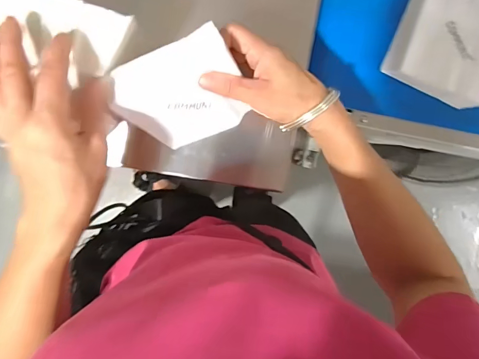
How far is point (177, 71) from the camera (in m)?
0.36
